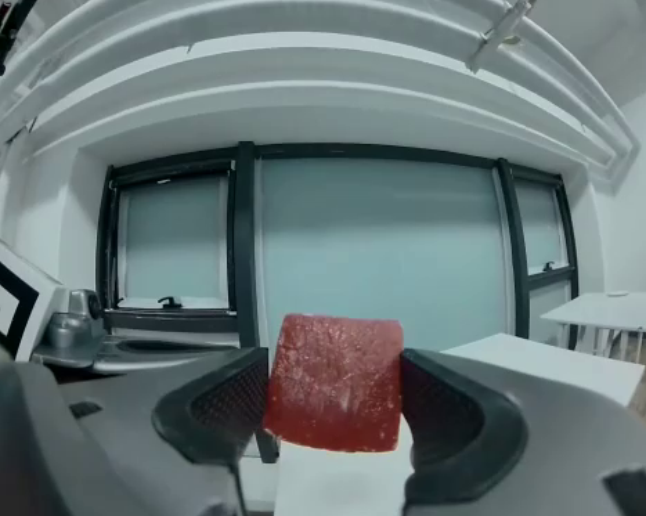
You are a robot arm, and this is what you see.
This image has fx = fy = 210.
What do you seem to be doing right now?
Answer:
I seem to be gripping a red block and holding it up in the air.
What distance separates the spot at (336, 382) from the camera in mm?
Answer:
84
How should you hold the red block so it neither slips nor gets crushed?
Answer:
Grip opposite sides firmly but gently
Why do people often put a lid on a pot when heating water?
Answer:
A lid traps heat and steam, so the water boils faster and uses less energy.
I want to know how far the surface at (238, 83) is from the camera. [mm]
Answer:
741
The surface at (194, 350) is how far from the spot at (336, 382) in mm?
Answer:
1126
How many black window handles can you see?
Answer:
Two handles
